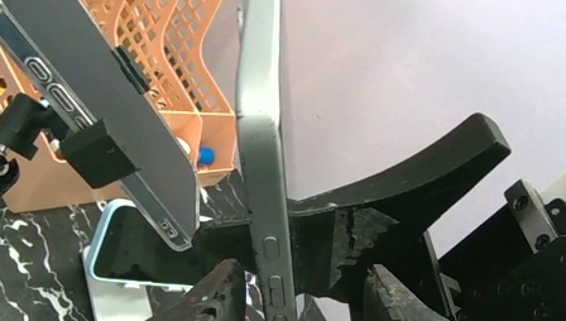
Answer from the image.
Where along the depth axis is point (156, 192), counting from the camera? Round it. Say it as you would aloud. Twenty-six centimetres.
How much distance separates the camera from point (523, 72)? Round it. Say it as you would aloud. Seventy centimetres.
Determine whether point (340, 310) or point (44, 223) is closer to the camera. Point (44, 223).
